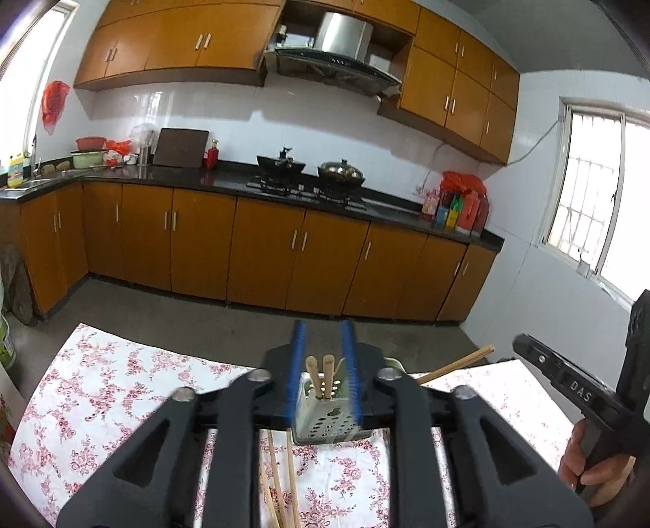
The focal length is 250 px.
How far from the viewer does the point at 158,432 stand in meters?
0.049

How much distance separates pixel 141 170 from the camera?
1.257m

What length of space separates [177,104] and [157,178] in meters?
0.751

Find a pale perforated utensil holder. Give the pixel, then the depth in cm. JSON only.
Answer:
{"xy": [325, 423], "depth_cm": 27.7}

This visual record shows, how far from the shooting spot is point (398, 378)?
0.075m

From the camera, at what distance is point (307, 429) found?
281 millimetres

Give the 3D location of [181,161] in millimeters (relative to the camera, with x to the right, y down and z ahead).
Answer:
(-1038, -750, 1499)

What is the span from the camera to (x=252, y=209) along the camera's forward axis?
50.36 inches

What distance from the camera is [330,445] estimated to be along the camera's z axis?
1.014 feet

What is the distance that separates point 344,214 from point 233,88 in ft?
4.178

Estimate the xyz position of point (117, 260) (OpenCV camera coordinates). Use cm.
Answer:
(-135.5, -2.6, 123.2)

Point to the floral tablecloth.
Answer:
(121,385)

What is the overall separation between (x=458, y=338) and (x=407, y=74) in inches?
80.13

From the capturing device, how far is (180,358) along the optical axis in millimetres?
374

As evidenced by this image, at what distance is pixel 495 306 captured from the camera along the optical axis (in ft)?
5.346

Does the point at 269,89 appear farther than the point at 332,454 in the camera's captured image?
Yes

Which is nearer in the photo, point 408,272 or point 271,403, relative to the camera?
point 271,403

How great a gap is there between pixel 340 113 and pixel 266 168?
753 mm

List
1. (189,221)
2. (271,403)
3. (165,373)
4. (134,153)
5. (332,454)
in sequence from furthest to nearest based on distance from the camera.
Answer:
(134,153) → (189,221) → (165,373) → (332,454) → (271,403)
